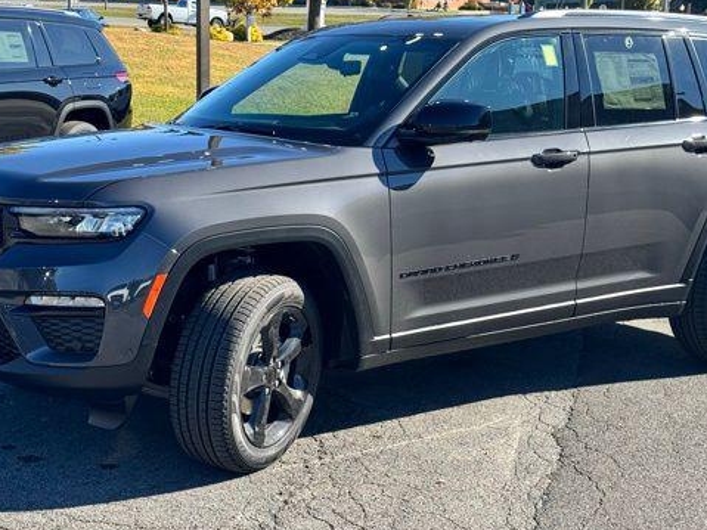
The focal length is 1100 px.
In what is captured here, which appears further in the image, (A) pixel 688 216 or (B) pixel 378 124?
(A) pixel 688 216

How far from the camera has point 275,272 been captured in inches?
181

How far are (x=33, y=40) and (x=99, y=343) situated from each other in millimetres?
7052

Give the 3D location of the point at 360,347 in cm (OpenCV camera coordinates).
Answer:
(3, 35, 462)

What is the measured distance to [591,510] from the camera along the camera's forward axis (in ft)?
13.7

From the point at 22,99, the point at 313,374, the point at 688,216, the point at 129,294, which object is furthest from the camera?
the point at 22,99

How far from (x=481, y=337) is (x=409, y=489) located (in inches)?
37.3

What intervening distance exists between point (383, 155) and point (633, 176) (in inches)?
56.7

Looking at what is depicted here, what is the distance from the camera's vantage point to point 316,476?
4.46m

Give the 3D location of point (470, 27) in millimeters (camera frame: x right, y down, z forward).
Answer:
(549, -1120, 5158)

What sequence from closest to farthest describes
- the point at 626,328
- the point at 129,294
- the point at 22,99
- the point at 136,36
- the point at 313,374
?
1. the point at 129,294
2. the point at 313,374
3. the point at 626,328
4. the point at 22,99
5. the point at 136,36

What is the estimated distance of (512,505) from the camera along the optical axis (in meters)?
4.19

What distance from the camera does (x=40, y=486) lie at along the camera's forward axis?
4.27m

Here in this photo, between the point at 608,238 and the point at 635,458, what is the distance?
113 cm

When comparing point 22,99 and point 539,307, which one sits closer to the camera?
point 539,307

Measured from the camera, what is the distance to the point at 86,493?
13.8 feet

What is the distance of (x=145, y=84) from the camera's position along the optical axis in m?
22.7

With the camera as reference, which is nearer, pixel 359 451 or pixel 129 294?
pixel 129 294

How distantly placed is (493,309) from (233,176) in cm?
144

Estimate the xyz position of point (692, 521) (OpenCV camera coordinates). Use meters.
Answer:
(1.27, 0.96, 4.08)

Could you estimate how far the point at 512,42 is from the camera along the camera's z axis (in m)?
5.14

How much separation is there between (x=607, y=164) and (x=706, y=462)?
1473mm

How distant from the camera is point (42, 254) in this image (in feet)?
13.1
